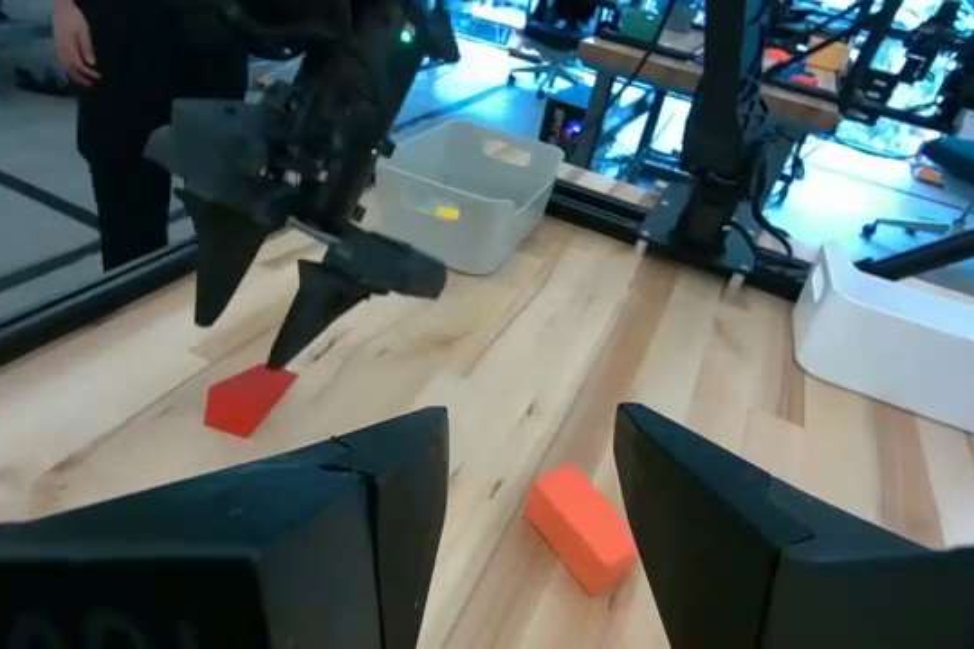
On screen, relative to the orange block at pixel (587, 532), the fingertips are higher.
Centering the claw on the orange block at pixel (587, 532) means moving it 46 mm to the right and 148 mm down.
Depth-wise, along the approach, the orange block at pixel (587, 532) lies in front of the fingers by 154 mm.
